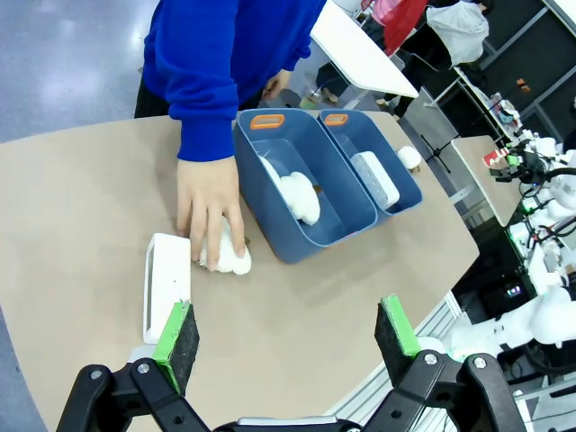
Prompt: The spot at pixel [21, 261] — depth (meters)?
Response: 0.33 meters

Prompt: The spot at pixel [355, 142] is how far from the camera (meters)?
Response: 0.84 meters

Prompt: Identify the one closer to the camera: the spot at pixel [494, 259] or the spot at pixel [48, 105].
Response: the spot at pixel [48, 105]

